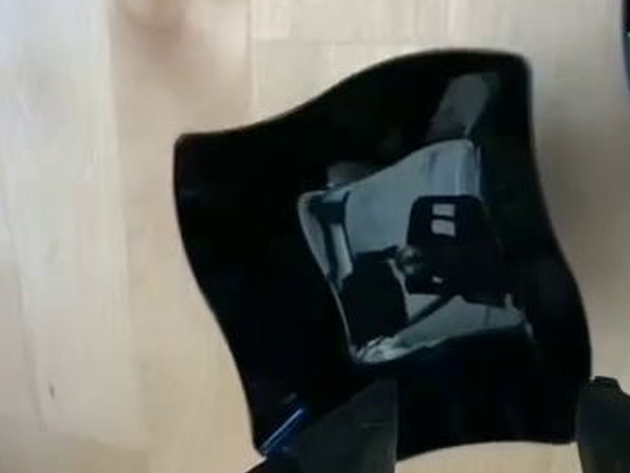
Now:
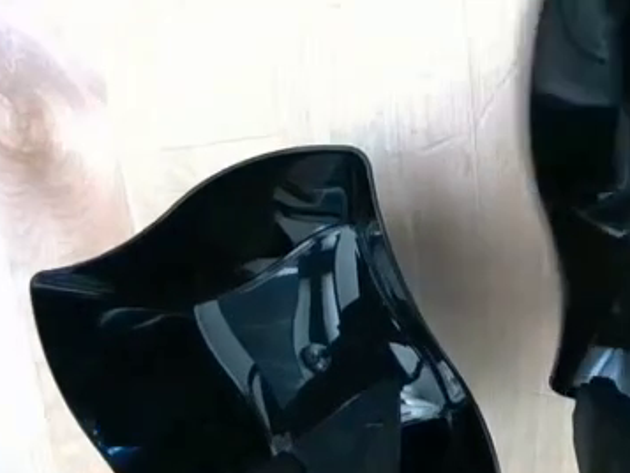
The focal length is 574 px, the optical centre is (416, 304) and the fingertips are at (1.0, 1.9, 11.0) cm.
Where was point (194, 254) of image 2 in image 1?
[318, 141]
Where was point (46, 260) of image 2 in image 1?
[157, 132]
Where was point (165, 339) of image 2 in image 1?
[278, 220]
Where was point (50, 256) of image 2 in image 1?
[161, 128]
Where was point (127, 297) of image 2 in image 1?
[246, 174]
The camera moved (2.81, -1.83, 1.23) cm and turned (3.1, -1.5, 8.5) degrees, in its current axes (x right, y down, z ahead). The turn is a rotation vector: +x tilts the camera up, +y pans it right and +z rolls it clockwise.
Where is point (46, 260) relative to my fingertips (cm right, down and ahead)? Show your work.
In image 1: (157, 132)
Lens distortion: small
Corrected for the turn = (157, 132) rotated by (-3.1, 1.5, -8.5) degrees = (158, 205)
Disparity in x = 158 − 46 = 112 px
Pixels from centre = 158 − 416 = -258 px
Depth = (focal length × move right − pixels from centre × move ahead) / disparity = (574 × 2.81 − (-258) × 1.23) / 112 = (1612.94 − (-317.34)) / 112 = 1930.28 / 112 = 17.2 cm
Right of the camera = (x − centre x) × depth / focal length = (46 − 416) × 17.2 / 574 = -11.1 cm
Down from the camera = (y − centre y) × depth / focal length = (260 − 304) × 17.2 / 574 = -1.3 cm
From the fingertips = (right, down, depth) − fingertips = (-11.1, -1.3, 17.2) − (1.0, 1.9, 11.0) = (-12.1, -3.2, 6.2) cm
Between the fingers? no
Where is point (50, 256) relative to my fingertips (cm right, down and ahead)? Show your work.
In image 1: (161, 128)
Lens distortion: small
Corrected for the turn = (161, 128) rotated by (-3.1, 1.5, -8.5) degrees = (162, 200)
Disparity in x = 162 − 50 = 112 px
Pixels from centre = 162 − 416 = -254 px
Depth = (focal length × move right − pixels from centre × move ahead) / disparity = (574 × 2.81 − (-254) × 1.23) / 112 = (1612.94 − (-312.42)) / 112 = 1925.36 / 112 = 17.2 cm
Right of the camera = (x − centre x) × depth / focal length = (50 − 416) × 17.2 / 574 = -11.0 cm
Down from the camera = (y − centre y) × depth / focal length = (256 − 304) × 17.2 / 574 = -1.4 cm
From the fingertips = (right, down, depth) − fingertips = (-11.0, -1.4, 17.2) − (1.0, 1.9, 11.0) = (-12.0, -3.3, 6.2) cm
Between the fingers? no
